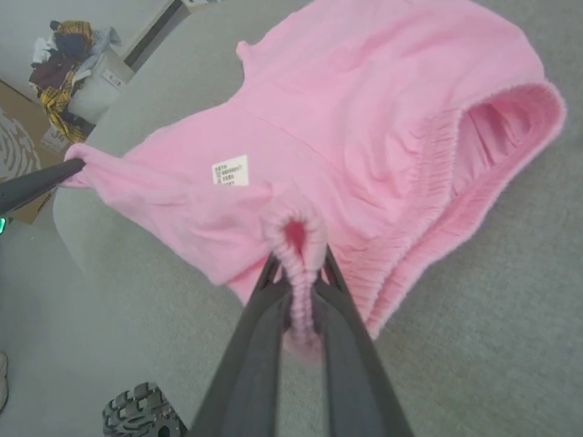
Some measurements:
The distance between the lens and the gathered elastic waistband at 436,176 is 5.8 inches.
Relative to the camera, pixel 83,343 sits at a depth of 34.5 inches.
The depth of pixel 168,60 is 18.0 inches.
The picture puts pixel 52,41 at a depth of 42.7 inches.
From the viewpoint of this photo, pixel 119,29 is 59.0 inches away.
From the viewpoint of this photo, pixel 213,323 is 9.4 inches away.
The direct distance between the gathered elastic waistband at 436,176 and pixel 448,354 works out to 3.4 inches.
